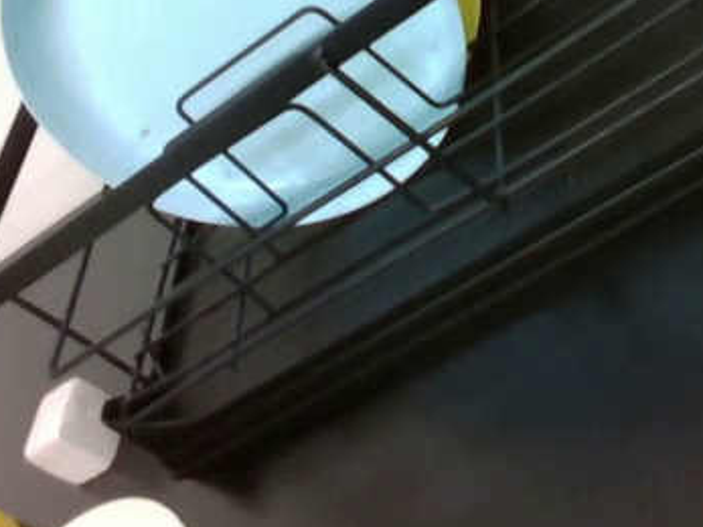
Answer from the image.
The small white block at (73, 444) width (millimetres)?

My estimate is 40mm.

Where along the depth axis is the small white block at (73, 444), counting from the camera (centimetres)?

Approximately 58.8cm.

